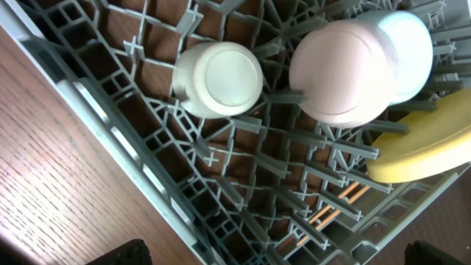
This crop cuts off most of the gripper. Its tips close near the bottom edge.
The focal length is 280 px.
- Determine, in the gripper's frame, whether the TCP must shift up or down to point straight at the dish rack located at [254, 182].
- down
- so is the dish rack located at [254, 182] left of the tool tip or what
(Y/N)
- Y
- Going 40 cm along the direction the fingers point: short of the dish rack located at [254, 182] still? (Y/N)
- N
